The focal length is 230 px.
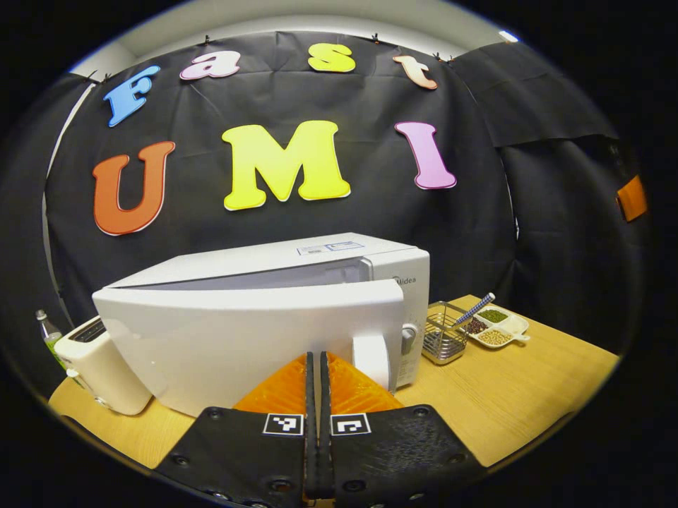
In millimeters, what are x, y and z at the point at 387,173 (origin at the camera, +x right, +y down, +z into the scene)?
(147, -271, 625)

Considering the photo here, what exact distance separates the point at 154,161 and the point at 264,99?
388 mm

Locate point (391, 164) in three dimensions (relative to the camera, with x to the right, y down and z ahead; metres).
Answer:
(0.164, -0.311, 0.627)

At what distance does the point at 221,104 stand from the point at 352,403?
2.587 ft

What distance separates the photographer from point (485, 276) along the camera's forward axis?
0.708 meters

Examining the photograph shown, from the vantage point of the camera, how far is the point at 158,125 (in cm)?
39.6

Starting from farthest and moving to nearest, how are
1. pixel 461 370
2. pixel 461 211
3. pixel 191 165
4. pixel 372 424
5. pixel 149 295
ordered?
pixel 461 211, pixel 191 165, pixel 461 370, pixel 149 295, pixel 372 424

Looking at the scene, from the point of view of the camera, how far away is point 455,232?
0.683m

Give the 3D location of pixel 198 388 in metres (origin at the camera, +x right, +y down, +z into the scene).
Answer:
(-0.115, 0.128, 0.129)

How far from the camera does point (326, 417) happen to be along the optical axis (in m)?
0.067

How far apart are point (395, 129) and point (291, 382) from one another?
79.3cm

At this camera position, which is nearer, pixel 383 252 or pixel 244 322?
pixel 244 322

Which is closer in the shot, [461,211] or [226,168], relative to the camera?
[226,168]

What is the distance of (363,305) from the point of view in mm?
134

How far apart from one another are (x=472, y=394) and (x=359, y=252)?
1.023ft

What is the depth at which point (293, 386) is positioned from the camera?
0.312 feet

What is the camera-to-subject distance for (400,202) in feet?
2.089

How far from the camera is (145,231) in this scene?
0.424 m

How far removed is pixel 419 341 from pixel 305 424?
0.243 metres

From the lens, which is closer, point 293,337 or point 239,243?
point 293,337

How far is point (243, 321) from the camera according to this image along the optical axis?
0.125 metres

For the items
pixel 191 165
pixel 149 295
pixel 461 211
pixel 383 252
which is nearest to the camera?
pixel 149 295

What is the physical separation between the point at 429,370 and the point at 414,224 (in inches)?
18.45
